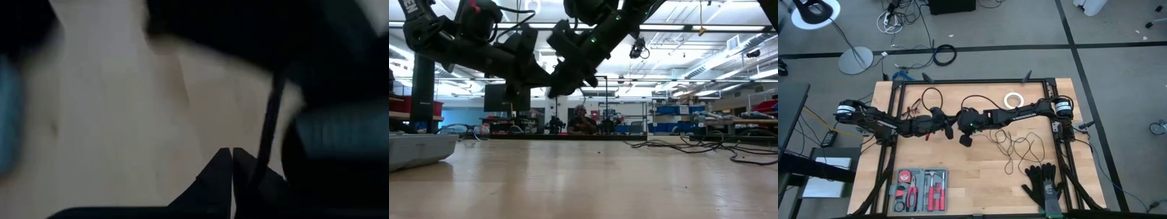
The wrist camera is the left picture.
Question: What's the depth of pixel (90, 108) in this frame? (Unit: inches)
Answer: 9.5 inches from the camera.

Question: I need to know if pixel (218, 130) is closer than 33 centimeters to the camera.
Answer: yes

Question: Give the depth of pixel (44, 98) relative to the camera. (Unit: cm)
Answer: 25.3 centimeters, roughly.

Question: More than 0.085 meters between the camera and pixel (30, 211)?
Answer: yes

